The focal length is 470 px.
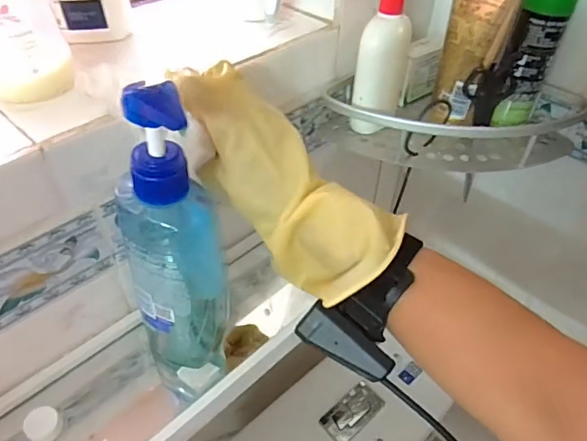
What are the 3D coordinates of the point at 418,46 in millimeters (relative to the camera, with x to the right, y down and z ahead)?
(146, -204, 556)

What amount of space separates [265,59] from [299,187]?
0.153m

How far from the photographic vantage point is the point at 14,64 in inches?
13.25

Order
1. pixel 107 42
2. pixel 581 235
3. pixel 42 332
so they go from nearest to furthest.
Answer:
1. pixel 42 332
2. pixel 107 42
3. pixel 581 235

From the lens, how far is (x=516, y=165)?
19.38 inches

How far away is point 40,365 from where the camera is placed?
0.404 meters

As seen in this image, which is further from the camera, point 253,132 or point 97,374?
point 97,374

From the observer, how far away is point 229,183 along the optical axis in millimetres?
348

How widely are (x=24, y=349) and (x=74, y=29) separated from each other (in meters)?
0.279

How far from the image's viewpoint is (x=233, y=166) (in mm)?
342

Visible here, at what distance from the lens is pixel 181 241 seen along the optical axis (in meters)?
0.351

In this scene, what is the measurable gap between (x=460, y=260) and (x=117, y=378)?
0.511 m

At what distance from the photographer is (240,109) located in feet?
1.098

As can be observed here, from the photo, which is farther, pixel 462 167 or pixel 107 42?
pixel 462 167

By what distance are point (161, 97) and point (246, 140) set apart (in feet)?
0.300

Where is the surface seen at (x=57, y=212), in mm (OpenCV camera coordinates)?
(-172, -6, 351)

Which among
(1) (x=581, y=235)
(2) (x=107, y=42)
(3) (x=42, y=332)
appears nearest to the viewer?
(3) (x=42, y=332)

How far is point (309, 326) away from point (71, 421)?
0.333 meters

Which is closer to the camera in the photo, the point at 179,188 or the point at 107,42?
the point at 179,188

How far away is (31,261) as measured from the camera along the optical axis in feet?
1.160

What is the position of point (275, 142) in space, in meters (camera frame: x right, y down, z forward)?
(-0.013, -0.057, 0.351)

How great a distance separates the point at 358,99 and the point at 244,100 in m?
0.186

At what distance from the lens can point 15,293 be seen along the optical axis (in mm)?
358
